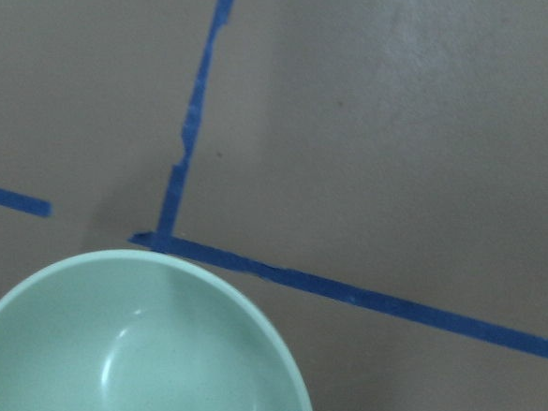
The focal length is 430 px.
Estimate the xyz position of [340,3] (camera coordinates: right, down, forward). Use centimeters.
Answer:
(3.7, -11.3, 24.2)

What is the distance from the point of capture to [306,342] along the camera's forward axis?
23.0cm

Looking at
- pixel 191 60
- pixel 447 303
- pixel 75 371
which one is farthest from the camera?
pixel 191 60

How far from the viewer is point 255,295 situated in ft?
0.77

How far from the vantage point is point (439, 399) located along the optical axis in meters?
0.22

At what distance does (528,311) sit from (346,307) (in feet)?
0.30

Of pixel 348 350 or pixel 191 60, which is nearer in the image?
pixel 348 350

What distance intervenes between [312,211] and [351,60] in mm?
86

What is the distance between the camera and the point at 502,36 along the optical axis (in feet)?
0.76

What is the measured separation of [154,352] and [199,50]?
0.17 m

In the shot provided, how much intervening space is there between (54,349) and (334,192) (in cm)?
15.7

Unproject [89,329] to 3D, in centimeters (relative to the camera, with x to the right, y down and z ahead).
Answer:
(-8.7, 5.8, 20.3)

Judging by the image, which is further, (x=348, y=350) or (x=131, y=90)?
(x=131, y=90)

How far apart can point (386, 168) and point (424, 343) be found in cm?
9.3

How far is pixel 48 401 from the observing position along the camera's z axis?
7.68 inches

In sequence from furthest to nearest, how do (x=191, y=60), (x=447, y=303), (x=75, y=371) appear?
(x=191, y=60)
(x=447, y=303)
(x=75, y=371)

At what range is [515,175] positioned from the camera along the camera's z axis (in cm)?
22.5

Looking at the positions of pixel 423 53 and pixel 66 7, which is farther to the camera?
pixel 66 7

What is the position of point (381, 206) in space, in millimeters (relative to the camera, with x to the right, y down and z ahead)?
(58, 1, 232)

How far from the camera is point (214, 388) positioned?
0.21 metres

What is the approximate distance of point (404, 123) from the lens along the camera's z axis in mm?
233

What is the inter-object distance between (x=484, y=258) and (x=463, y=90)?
90mm

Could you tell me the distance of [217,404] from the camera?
206 millimetres
